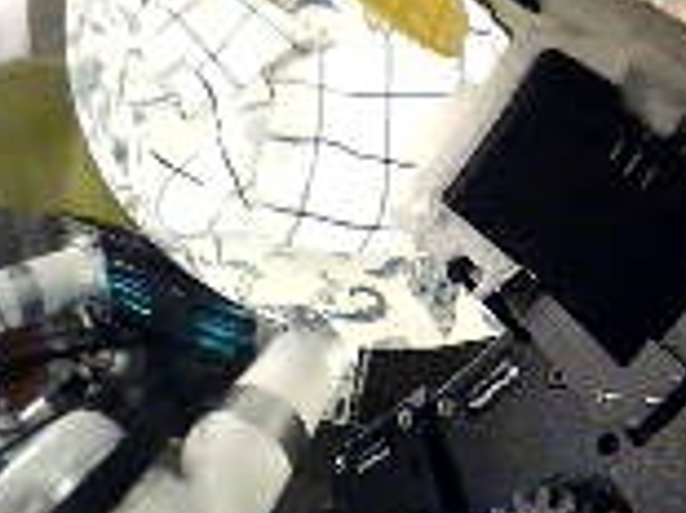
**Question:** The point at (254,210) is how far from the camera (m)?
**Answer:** about 0.226 m

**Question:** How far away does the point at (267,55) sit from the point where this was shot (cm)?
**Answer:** about 23.6 cm

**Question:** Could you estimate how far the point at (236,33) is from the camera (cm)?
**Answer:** about 24.5 cm

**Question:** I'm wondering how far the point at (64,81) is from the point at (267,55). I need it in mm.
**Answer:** about 935 mm

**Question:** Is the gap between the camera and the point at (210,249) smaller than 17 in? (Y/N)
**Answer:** Y

